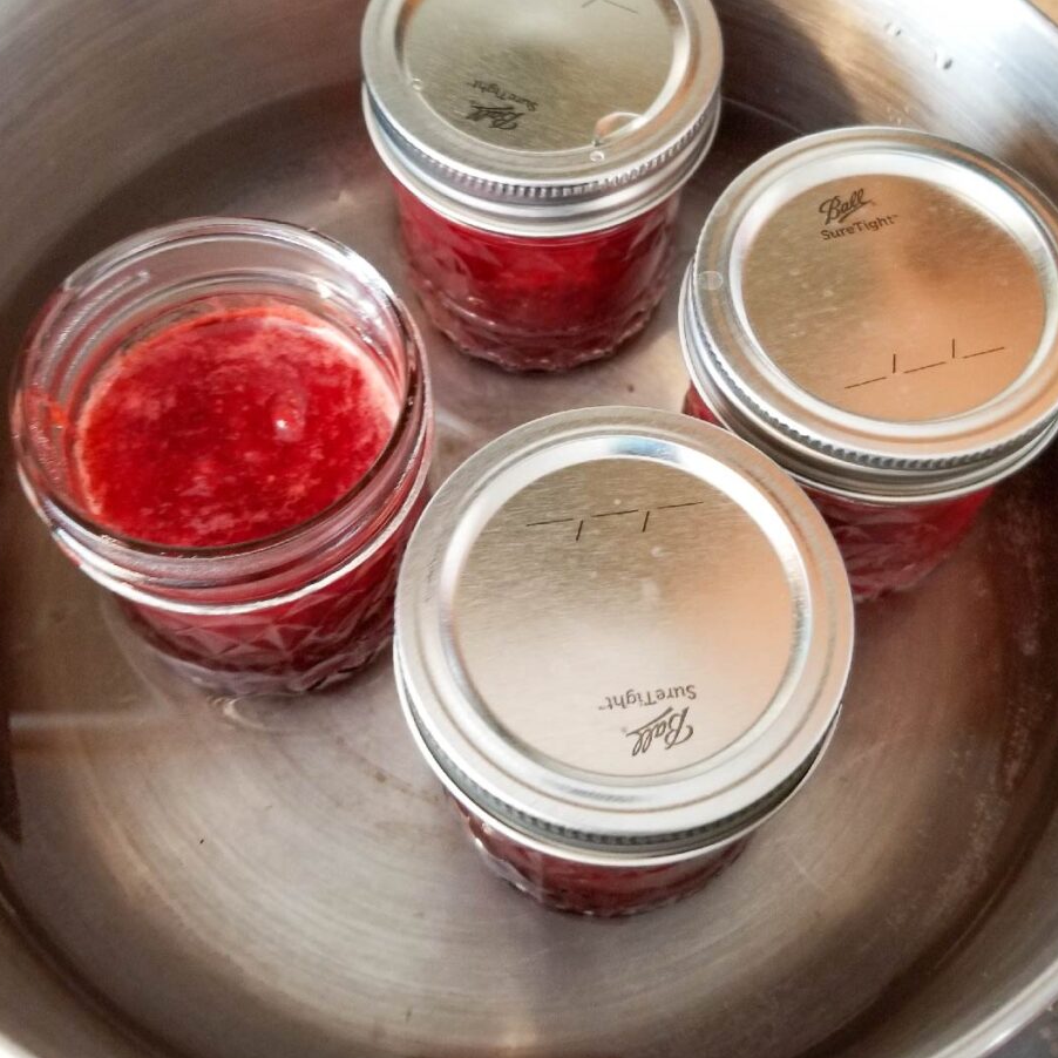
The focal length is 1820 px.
Compute the depth of the glass jar rim in camera coordinates. Answer: approx. 29.9 cm
Grasp planning: width of the glass jar rim? Answer: approx. 6.5 cm
